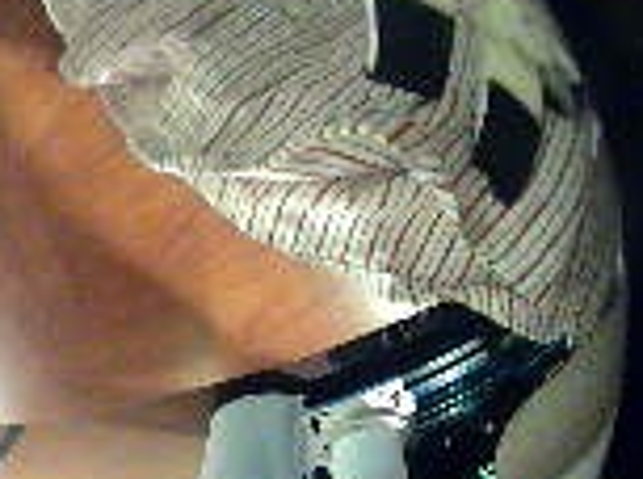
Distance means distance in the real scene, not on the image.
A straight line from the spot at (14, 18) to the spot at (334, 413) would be 49 centimeters long.
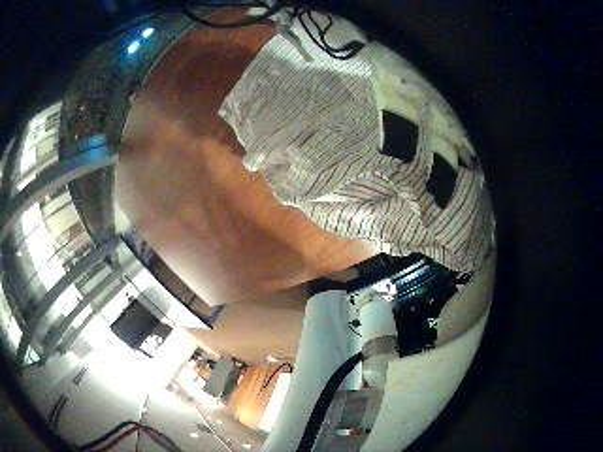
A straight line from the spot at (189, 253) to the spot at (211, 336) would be 417 centimeters long.
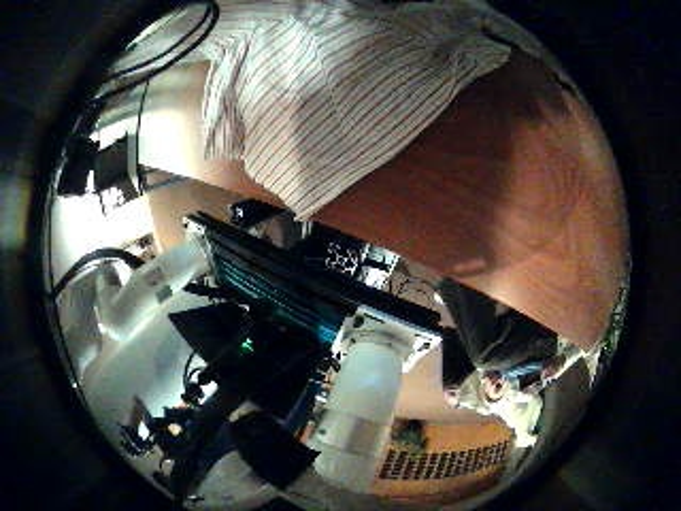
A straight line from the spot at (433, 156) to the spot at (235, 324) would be 51 centimeters long.
